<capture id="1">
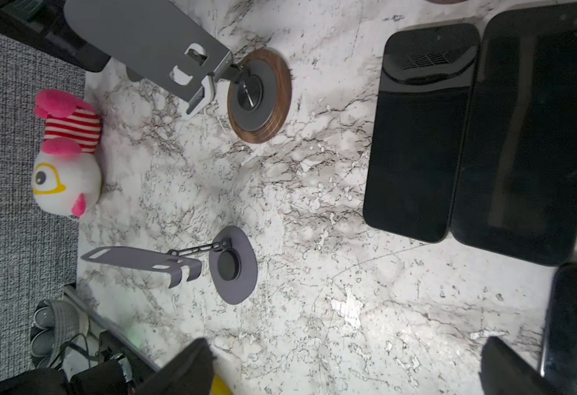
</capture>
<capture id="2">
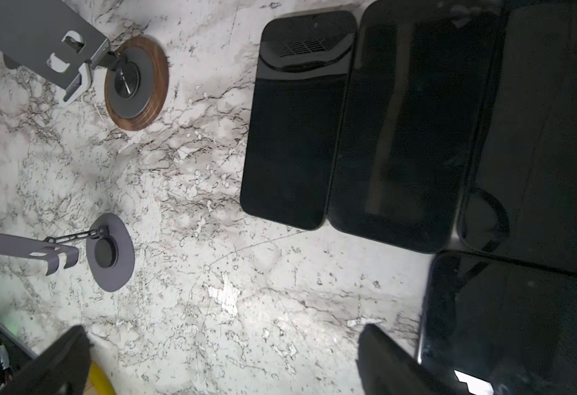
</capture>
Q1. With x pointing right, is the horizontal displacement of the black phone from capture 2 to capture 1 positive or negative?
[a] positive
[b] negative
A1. a

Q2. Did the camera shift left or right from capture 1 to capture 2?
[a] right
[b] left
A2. a

